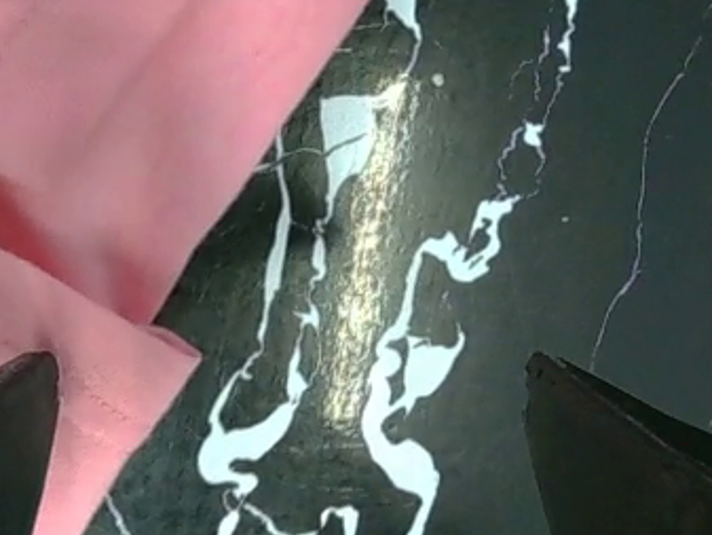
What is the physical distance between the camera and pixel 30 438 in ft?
0.432

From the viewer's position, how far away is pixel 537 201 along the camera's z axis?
19.9 centimetres

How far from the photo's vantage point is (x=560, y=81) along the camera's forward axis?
0.626 feet

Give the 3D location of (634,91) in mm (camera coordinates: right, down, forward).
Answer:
(65, -41, 200)

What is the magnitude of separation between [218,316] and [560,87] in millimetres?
93

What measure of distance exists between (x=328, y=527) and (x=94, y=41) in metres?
0.133

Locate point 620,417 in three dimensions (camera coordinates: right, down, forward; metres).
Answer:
(0.035, 0.020, 0.113)

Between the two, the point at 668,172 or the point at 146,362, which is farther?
the point at 668,172

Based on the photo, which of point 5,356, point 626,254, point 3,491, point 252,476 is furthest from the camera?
point 626,254

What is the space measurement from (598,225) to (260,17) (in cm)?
10.5

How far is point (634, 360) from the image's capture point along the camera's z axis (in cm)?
22.8

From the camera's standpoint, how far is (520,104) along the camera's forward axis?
189mm

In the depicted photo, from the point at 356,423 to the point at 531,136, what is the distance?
0.258ft

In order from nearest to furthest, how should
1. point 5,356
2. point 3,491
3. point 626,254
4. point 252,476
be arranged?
point 3,491 → point 5,356 → point 252,476 → point 626,254

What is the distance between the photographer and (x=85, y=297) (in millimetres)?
147

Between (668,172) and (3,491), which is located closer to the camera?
(3,491)

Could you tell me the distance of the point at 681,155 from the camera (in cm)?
21.1

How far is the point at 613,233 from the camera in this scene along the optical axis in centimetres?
21.1

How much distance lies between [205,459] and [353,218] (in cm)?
6.4

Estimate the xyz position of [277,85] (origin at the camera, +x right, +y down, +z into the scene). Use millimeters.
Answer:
(-15, -34, 154)

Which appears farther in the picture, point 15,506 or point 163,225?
point 163,225

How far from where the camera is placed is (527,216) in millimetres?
199

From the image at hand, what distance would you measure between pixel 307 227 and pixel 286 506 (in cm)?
7.0
